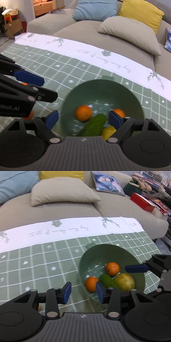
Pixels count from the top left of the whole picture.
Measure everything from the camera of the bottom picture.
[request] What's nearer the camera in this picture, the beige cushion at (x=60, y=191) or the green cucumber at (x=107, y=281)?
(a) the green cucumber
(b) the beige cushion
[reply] a
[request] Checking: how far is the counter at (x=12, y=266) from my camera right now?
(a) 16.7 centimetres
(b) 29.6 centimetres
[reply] b
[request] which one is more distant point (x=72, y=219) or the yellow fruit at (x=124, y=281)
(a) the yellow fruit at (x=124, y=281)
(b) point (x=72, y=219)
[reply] b
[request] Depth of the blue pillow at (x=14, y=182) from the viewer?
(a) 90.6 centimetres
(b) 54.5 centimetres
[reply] b
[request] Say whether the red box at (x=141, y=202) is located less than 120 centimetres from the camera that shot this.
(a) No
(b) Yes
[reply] b
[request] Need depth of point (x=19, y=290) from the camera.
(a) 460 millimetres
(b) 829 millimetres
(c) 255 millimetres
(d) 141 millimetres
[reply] c
